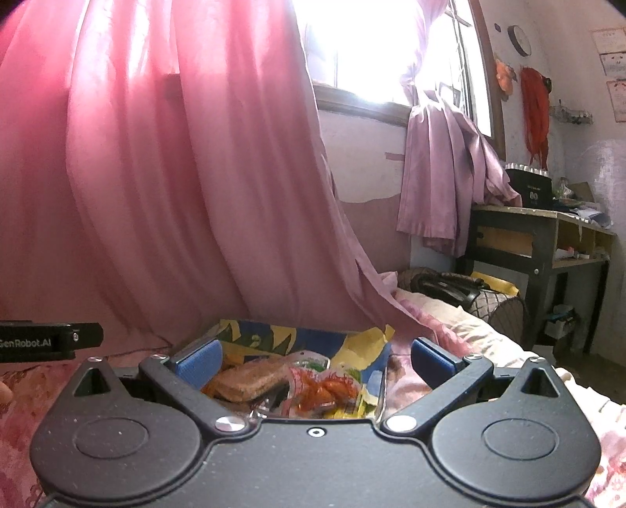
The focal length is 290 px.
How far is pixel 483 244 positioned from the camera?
933 mm

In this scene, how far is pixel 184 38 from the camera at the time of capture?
17.86 inches

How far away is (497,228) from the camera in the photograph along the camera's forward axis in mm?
858

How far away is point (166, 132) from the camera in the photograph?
575 mm

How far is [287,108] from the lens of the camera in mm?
544

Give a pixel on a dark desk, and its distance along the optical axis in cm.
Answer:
(548, 238), 68.6 cm

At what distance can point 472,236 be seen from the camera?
991mm

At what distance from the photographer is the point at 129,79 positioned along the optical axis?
0.46 m

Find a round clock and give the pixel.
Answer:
(519, 39)

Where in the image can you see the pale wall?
(578, 164)

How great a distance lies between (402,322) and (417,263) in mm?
509

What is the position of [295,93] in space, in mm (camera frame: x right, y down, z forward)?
(-43, -367, 530)

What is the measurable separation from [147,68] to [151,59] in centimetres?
3.2

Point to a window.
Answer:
(384, 51)

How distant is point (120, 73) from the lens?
42.2cm

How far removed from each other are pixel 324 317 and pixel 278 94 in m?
0.50

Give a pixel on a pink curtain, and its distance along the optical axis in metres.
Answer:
(156, 176), 0.572 metres

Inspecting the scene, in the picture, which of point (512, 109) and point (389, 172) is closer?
point (389, 172)

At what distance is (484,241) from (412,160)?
389mm

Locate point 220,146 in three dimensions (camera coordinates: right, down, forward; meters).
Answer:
(-0.188, -0.240, 0.515)

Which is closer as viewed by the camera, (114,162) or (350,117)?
(114,162)

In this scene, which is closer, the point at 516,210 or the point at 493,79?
the point at 516,210

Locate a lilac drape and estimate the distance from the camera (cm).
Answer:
(442, 167), 88.7 cm
